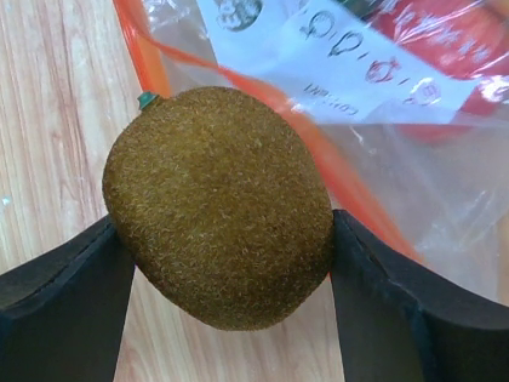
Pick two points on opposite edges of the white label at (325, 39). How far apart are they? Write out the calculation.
Real size ≈ 4.0 cm
Opposite edges: (290, 96), (345, 9)
Apparent size = sqrt((345 - 290)^2 + (96 - 9)^2) = 103 px
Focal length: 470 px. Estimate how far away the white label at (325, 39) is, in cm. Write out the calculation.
Depth = focal length * real size / apparent size = 470 * 4.0 / 103 = 18.3 cm
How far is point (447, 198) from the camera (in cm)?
29.0
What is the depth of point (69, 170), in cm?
27.3
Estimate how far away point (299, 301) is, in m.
0.125
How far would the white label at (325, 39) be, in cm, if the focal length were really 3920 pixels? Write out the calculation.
Depth = focal length * real size / apparent size = 3920 * 4.0 / 103 = 152.2 cm
